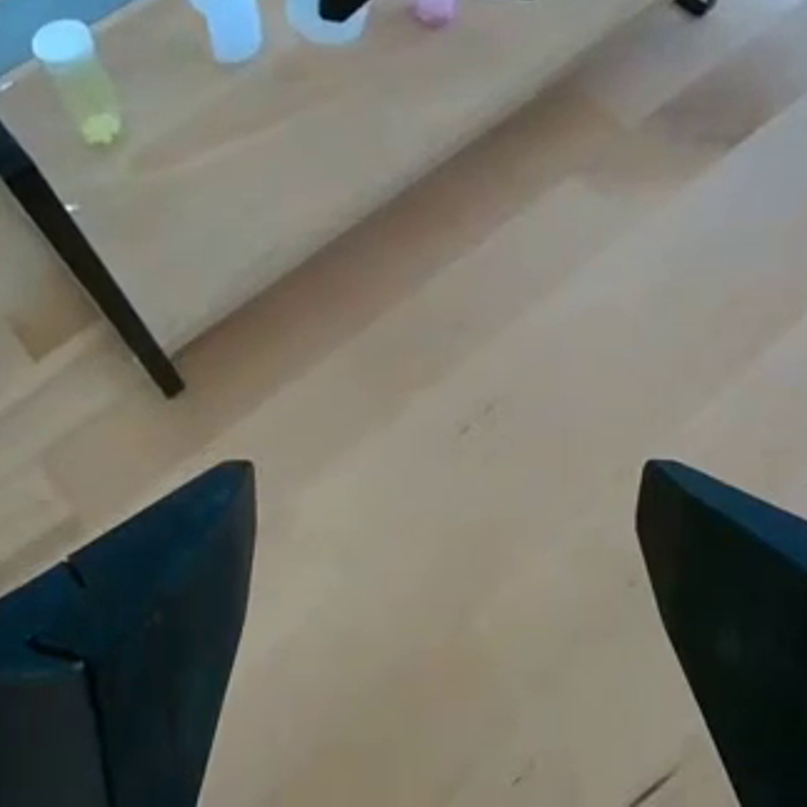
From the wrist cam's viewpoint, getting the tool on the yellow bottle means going up.
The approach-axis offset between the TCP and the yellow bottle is 30.4 cm.
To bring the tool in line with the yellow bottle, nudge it left.
